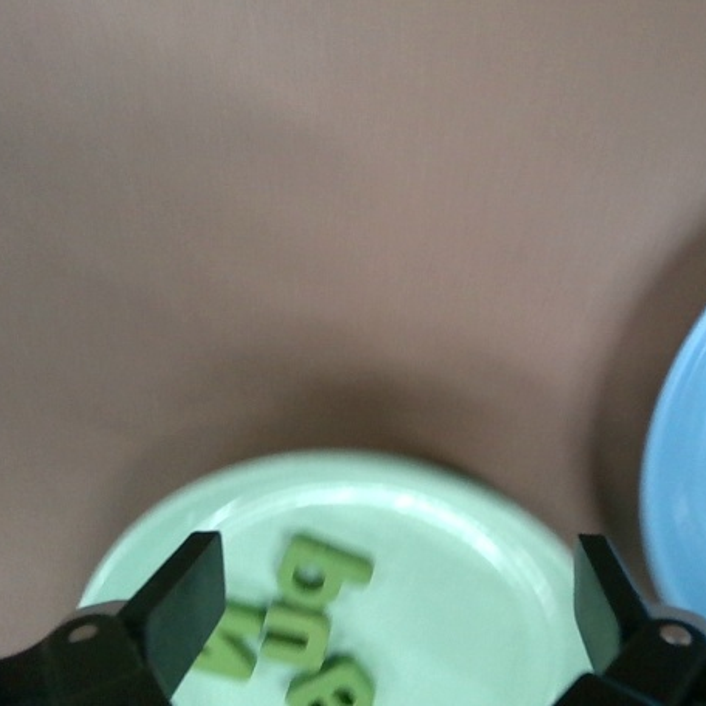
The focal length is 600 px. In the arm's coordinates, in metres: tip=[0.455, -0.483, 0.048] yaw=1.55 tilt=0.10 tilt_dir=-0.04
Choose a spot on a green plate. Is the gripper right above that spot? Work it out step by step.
Green plate: pixel (449, 536)
Where the gripper would land: (407, 496)
Error right in the image ≈ 0.015 m
Error up in the image ≈ -0.017 m
Image right, in the arm's axes = (cos(yaw), sin(yaw)) = (cos(1.55), sin(1.55)) = (0.021, 1.000)
Image up, in the arm's axes = (-sin(yaw), cos(yaw)) = (-1.000, 0.021)
Move = error right × image right + error up × image up = 0.015 × (0.021, 1.000) + (-0.017) × (-1.000, 0.021) = (0.017, 0.015) m
Goal = tip + move = (0.455, -0.483) + (0.017, 0.015) = (0.472, -0.468) m
Length of the move = √(0.017² + 0.015²) = 0.023 m
Lined up (within 0.02 m)? 0.023 ≥ 0.02, so no
